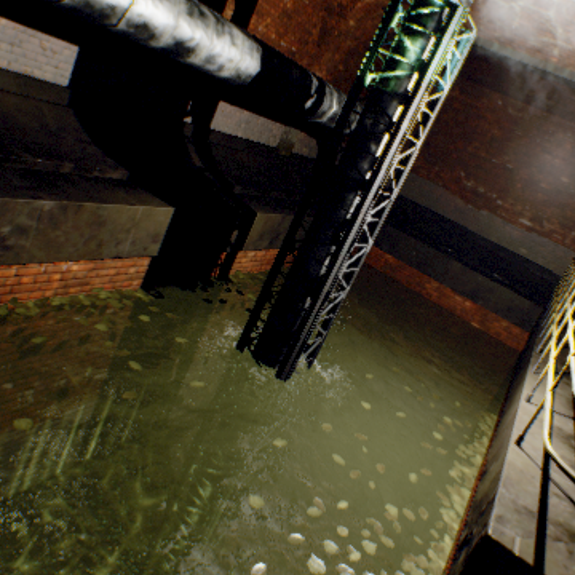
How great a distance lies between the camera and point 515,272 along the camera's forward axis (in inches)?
534

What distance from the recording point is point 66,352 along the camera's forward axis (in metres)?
6.54

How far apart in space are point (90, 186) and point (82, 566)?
508 cm

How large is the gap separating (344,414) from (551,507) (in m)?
9.98

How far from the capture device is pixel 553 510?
3.65 m

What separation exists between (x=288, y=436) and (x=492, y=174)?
913cm

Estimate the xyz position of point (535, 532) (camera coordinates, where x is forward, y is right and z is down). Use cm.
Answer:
(331, 165, 160)

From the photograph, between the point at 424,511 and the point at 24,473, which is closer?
the point at 424,511

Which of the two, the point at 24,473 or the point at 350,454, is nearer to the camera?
the point at 24,473

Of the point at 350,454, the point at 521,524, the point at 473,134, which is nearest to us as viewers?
the point at 521,524

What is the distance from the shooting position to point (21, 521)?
23.6 ft

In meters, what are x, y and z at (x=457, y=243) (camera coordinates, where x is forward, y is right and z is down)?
(14.20, 4.92, -1.29)

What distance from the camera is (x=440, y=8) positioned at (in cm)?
487

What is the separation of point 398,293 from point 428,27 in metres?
9.08

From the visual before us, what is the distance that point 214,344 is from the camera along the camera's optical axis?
963 cm

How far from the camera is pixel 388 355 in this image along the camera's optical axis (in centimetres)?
1386

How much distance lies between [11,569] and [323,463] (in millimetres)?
6540

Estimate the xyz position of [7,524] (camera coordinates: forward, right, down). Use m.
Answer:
(7.08, -3.55, 3.02)

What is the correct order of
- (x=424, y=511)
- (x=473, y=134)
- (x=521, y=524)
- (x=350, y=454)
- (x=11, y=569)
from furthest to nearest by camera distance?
1. (x=473, y=134)
2. (x=350, y=454)
3. (x=11, y=569)
4. (x=424, y=511)
5. (x=521, y=524)

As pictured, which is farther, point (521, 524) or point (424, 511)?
point (424, 511)

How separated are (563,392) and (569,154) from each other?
932cm

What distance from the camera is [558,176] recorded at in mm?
13262

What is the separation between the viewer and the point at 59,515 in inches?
298
